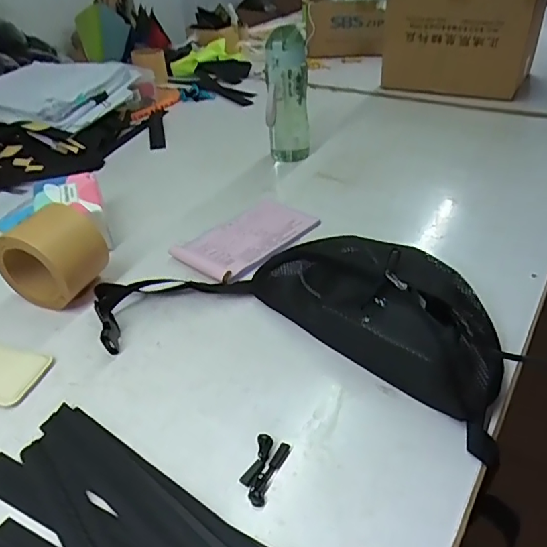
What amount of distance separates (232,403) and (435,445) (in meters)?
0.186

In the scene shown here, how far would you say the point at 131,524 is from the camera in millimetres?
378

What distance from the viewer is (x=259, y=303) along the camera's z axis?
22.08 inches

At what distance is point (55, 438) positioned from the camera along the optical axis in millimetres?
440

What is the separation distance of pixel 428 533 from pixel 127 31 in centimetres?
223.3

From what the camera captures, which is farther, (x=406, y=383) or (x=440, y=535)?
(x=406, y=383)

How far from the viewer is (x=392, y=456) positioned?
41.5 centimetres

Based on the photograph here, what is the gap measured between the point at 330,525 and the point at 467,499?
4.29 inches

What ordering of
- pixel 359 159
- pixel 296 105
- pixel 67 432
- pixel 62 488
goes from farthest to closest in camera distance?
pixel 359 159 → pixel 296 105 → pixel 67 432 → pixel 62 488

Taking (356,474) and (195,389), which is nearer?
(356,474)

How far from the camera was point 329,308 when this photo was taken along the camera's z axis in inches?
19.02

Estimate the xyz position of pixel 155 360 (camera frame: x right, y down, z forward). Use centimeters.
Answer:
(-12.4, 9.1, 50.8)

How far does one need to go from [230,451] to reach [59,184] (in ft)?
1.516

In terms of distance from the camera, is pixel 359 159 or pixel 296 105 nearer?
pixel 296 105

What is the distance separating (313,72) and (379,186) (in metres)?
0.408

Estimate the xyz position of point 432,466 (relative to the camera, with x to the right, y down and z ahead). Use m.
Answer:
(0.132, 0.160, 0.403)

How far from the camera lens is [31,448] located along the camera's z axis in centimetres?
43.4

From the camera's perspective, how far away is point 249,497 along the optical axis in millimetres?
387

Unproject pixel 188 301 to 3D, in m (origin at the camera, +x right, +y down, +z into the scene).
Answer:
(-0.102, 0.033, 0.577)

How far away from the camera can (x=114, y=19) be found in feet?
6.801

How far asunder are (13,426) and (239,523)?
23.7 cm

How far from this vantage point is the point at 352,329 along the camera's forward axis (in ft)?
1.555

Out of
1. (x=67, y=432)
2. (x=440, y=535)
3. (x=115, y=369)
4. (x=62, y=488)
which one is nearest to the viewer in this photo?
(x=440, y=535)
